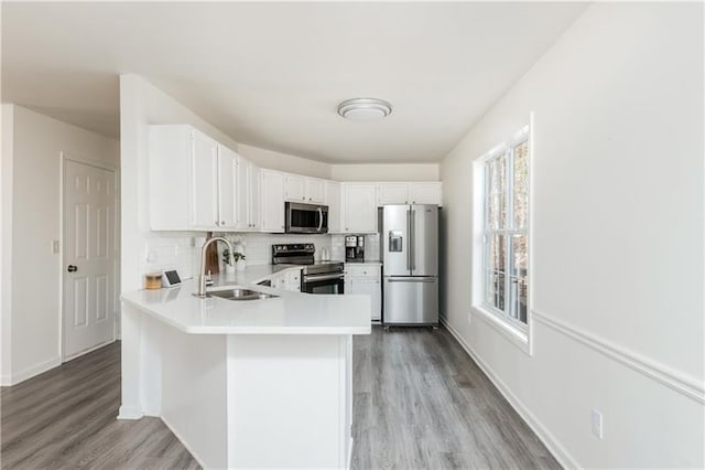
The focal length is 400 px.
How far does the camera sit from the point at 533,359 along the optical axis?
8.52ft

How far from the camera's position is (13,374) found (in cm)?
341

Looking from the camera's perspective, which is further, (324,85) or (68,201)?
(68,201)

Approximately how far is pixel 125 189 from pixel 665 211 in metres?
3.09

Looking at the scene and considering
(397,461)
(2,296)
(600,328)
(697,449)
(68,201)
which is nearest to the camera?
(697,449)

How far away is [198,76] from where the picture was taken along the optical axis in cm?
284

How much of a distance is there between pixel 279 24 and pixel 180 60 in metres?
0.85

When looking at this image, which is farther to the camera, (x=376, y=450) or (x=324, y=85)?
(x=324, y=85)

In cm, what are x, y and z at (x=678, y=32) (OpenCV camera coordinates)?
(116, -72, 142)

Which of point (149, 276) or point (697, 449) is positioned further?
point (149, 276)

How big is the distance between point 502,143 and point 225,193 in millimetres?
2451

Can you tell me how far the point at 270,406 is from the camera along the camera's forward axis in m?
1.96

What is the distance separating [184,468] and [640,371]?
2.27 m

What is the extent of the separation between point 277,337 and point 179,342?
2.86 ft

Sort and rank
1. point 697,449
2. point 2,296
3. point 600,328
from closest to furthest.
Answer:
1. point 697,449
2. point 600,328
3. point 2,296

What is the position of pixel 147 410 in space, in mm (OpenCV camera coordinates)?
(-1444, 1235, 2789)

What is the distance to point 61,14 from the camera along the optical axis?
2.04 metres

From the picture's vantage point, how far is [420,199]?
19.5 ft

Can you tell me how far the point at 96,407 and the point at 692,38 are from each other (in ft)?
13.0

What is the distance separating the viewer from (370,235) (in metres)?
6.23

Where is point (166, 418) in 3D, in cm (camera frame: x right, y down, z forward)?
(-125, 124, 267)

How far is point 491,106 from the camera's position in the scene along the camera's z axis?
3.43 meters

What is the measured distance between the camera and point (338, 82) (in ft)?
9.56
